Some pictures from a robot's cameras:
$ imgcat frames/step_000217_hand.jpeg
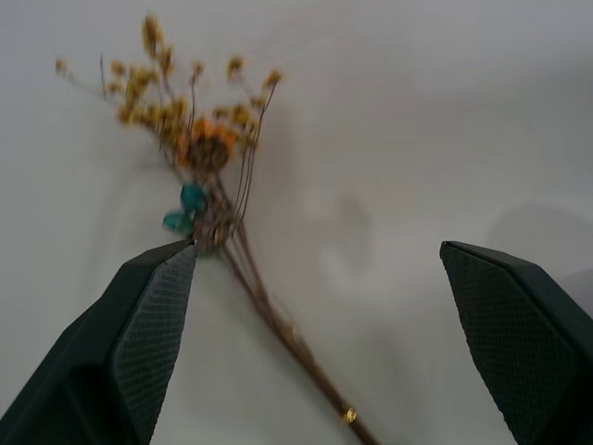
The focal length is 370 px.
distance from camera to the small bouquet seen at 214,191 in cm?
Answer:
21.6
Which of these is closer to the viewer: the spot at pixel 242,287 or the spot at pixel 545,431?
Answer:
spot at pixel 545,431
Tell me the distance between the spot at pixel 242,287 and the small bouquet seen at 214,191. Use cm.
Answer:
5.9
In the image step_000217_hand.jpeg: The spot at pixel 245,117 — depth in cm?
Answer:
23.6
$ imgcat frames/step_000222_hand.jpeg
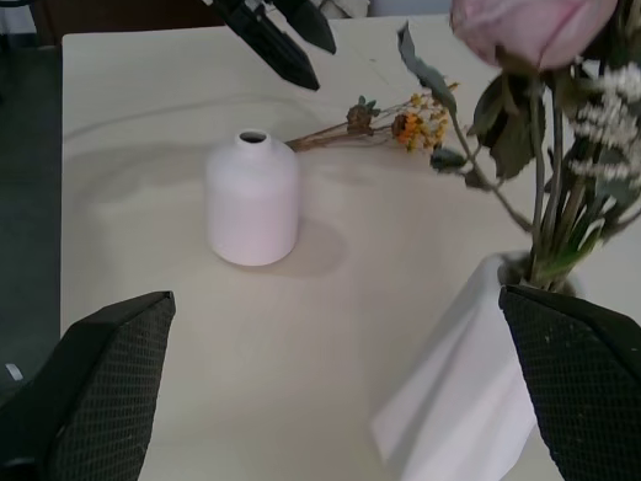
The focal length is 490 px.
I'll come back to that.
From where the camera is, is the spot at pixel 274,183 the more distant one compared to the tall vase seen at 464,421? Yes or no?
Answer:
yes
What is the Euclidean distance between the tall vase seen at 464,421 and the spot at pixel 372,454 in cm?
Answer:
8.6
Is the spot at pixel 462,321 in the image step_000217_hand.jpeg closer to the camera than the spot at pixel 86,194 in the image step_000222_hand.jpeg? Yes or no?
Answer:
yes
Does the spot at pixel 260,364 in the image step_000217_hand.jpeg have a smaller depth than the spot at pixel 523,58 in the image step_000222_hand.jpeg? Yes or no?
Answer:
no
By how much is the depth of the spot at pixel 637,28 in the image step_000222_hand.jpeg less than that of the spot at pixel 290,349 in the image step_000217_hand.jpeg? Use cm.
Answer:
5.3
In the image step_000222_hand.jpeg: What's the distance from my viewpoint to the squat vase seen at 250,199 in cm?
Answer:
34.9
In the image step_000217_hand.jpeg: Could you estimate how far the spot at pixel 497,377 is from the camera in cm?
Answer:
7.7
